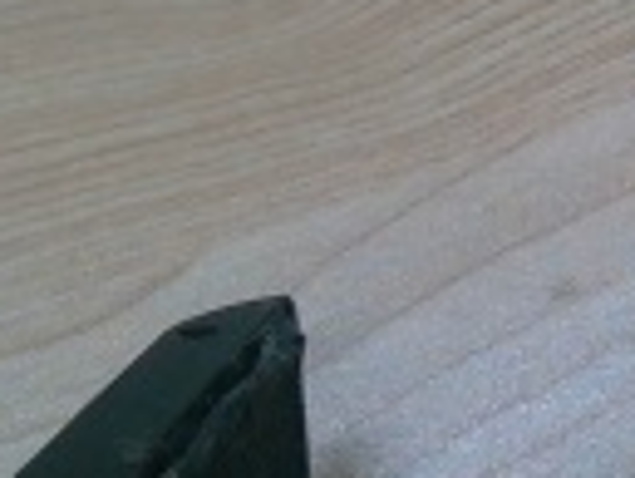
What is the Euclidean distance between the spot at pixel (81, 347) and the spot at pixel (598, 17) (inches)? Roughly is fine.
Approx. 3 in.
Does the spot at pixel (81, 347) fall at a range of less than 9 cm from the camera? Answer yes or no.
No.
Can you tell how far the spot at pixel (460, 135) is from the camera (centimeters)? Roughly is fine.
Approx. 13 cm.
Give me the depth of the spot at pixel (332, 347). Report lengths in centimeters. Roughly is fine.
Approx. 12 cm.
